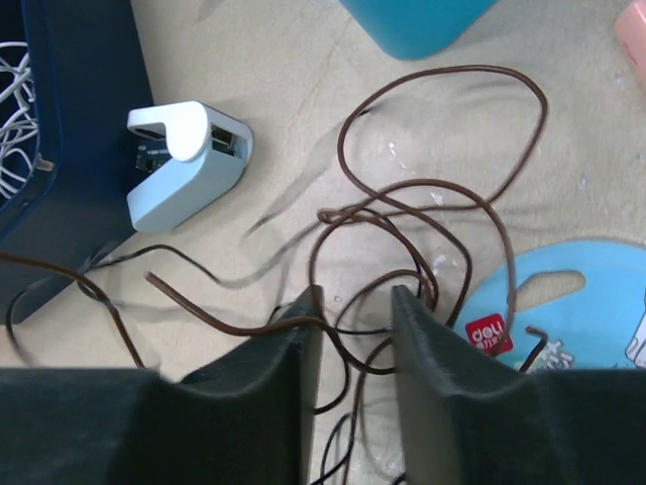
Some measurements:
Comparing the round blue disc at <623, 314> and the white clip at <183, 163>, the smaller distance from the camera belongs to the round blue disc.
Of the two, the surface at <282, 195> and the surface at <397, 41>, the one nearest the camera is the surface at <397, 41>.
Comparing the surface at <258, 55> with the surface at <144, 27>, the nearer to the camera is the surface at <258, 55>.
Taking depth into account, the white clip at <183, 163> and the round blue disc at <623, 314> are 0.169 m apart.
